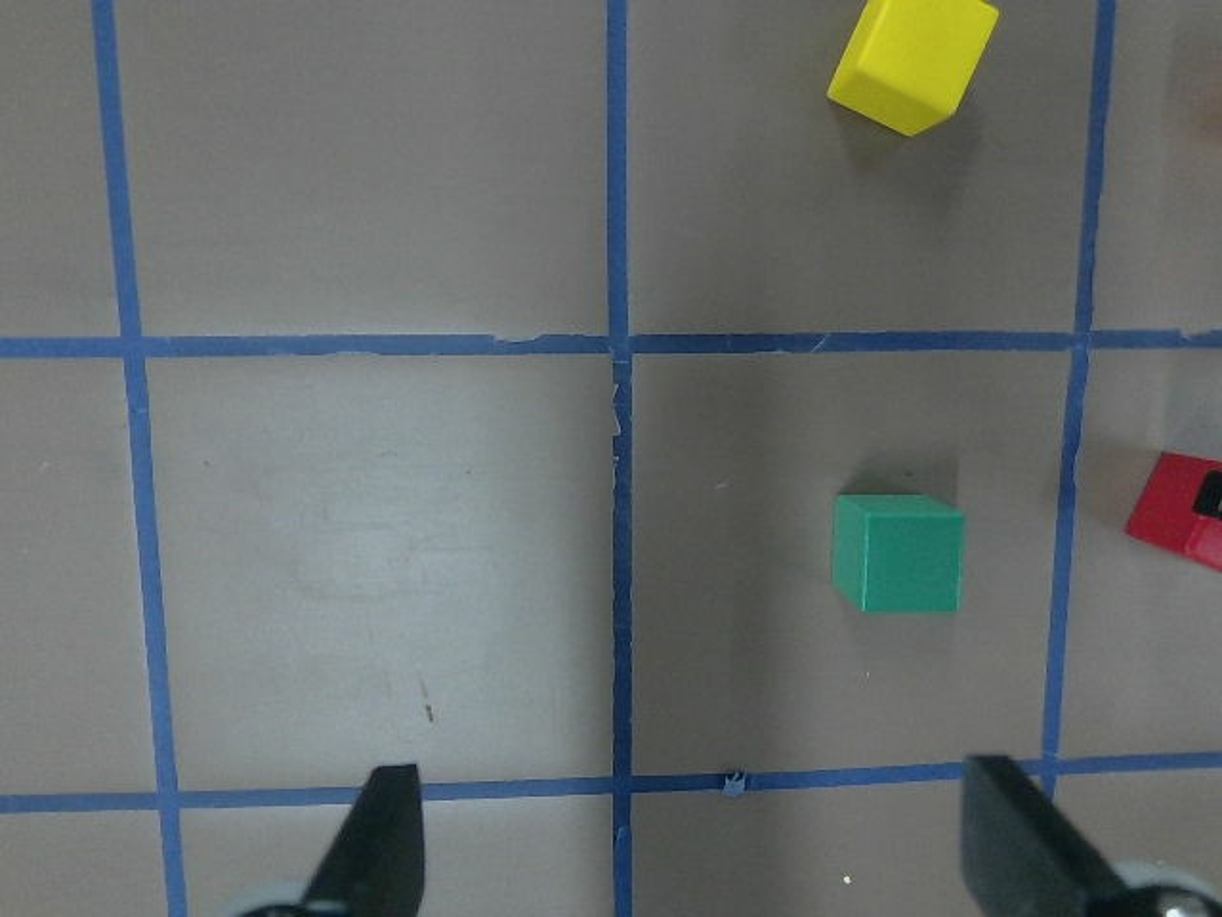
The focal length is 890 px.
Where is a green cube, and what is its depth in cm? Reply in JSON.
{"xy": [898, 553], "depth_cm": 42.2}
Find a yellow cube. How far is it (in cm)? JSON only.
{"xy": [913, 52], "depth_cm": 38.8}
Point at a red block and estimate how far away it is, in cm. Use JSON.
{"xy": [1177, 516], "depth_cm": 44.7}
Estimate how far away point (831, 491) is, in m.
0.467
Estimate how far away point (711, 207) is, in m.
0.441
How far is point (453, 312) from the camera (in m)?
0.440
